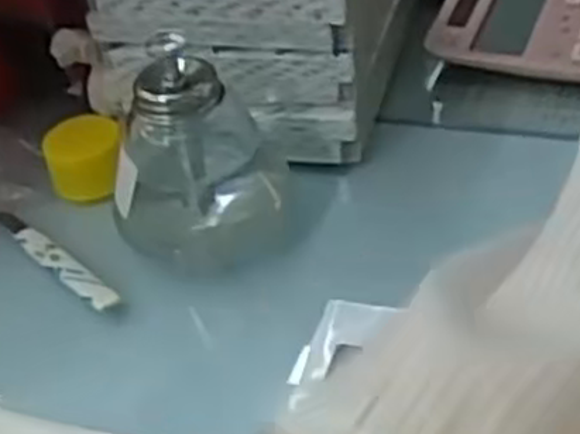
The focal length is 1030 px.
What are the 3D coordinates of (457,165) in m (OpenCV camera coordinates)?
(0.086, -0.027, 0.528)

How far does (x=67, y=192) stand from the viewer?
523mm

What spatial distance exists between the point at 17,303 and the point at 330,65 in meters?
0.212

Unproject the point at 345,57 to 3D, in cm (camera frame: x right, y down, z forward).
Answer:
(2.6, -7.5, 47.8)

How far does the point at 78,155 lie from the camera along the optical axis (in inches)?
20.21

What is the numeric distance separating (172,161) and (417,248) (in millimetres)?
149

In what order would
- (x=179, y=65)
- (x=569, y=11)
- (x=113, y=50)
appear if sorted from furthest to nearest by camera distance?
(x=569, y=11), (x=113, y=50), (x=179, y=65)

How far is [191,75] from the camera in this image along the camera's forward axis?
1.479 ft

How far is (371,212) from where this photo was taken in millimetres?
535

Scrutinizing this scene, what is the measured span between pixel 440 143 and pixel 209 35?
0.131 m

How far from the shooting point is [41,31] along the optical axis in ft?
1.825

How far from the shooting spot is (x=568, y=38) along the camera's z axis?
1.834ft

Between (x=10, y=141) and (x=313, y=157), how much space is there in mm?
154

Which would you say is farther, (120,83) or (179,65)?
(120,83)

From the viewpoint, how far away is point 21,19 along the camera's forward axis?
21.63 inches

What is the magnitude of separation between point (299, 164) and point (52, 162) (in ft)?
0.404

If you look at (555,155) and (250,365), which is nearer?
(555,155)

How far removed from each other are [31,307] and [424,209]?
0.214m

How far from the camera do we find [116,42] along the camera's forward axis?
50.7 cm

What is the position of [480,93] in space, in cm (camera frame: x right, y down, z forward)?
(10.3, -6.7, 55.3)

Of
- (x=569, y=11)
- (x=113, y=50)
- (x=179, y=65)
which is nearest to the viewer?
(x=179, y=65)

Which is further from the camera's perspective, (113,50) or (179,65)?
(113,50)

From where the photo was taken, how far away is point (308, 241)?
536 millimetres
